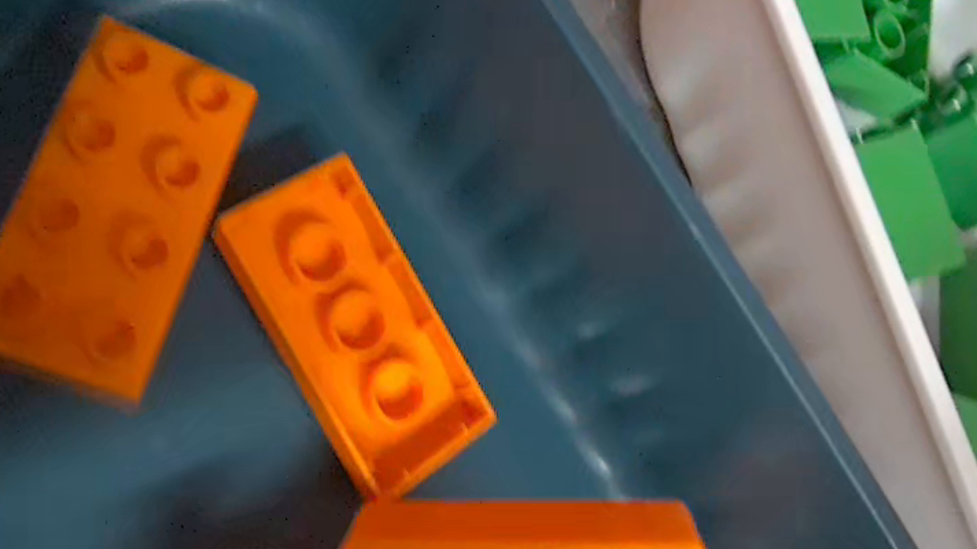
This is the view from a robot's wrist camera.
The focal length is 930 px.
Coming at the long orange lego at column 88, row 268 from the same side as the orange brick at column 308, row 244: is that the left or right in the camera image? Format: JSON
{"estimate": "right"}
If a grasp were aimed at the exact centre of this view, on which side of the gripper would the orange brick at column 308, row 244 be, left or right? Format: JSON
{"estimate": "left"}
